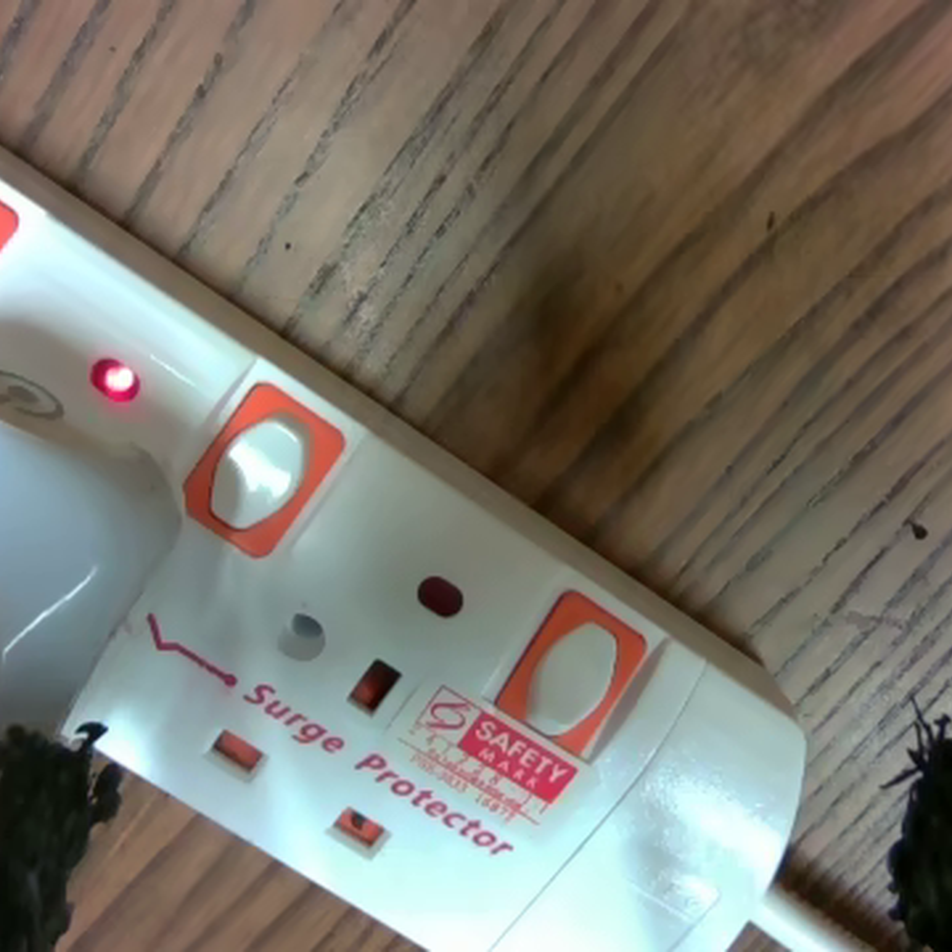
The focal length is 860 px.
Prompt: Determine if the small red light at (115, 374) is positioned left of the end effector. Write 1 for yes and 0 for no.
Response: 1

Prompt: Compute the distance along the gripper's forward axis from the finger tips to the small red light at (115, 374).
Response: 41 mm

